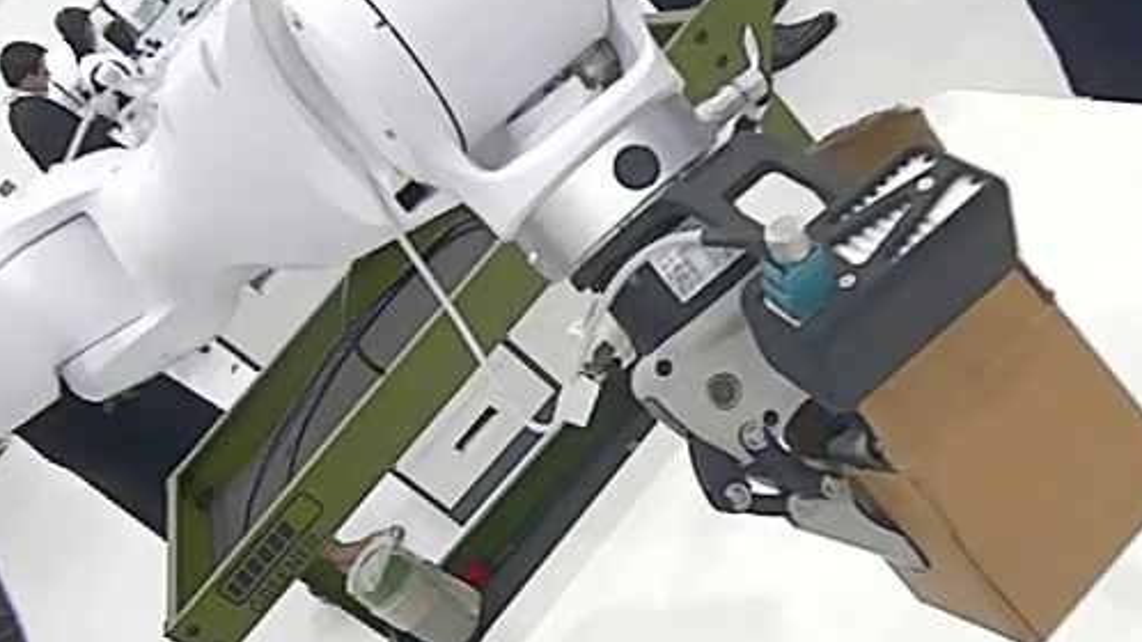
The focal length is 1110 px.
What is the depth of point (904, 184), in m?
0.276
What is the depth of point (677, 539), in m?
0.798
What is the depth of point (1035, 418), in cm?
35.6
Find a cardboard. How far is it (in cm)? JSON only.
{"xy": [1030, 471], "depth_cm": 35.7}
